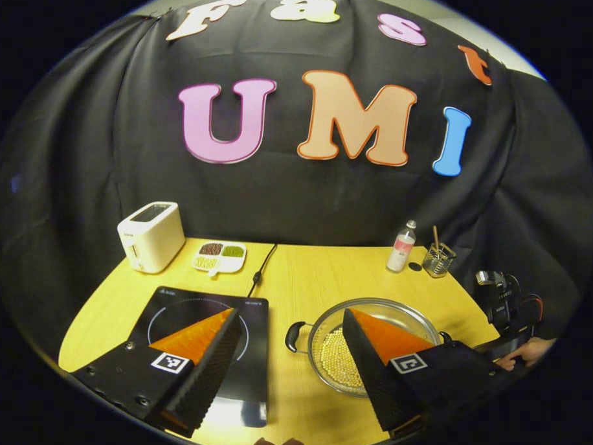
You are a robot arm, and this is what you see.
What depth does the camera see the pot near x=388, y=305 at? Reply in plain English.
Somewhere near 37.2 centimetres.

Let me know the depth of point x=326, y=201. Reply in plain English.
Close to 63.2 centimetres.

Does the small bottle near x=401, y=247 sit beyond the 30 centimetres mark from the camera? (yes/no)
Yes.

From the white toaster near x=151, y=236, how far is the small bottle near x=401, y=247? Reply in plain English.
That's roughly 69.5 centimetres.

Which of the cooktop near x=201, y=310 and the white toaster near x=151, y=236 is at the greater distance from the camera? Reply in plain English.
the white toaster

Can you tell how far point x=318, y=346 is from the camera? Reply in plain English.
29.6 centimetres.

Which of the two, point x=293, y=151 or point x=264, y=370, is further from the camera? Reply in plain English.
It's point x=293, y=151.

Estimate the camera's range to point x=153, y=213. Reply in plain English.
Looks like 53.0 centimetres.

